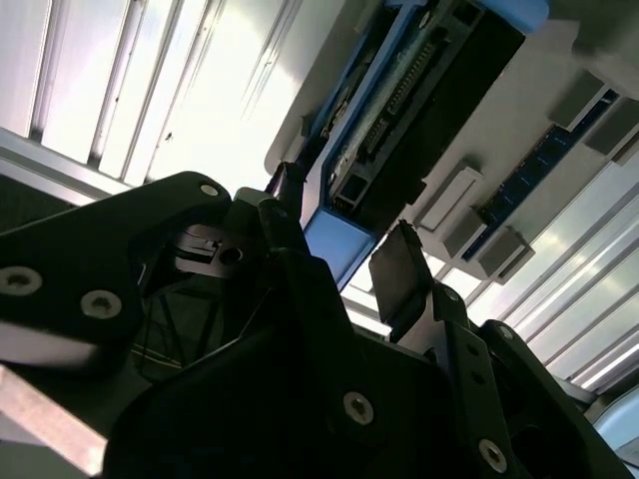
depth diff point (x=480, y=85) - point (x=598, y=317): -9.9 inches
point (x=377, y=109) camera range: 4.7 inches
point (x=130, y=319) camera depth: 2.4 inches
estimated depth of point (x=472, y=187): 10.7 inches
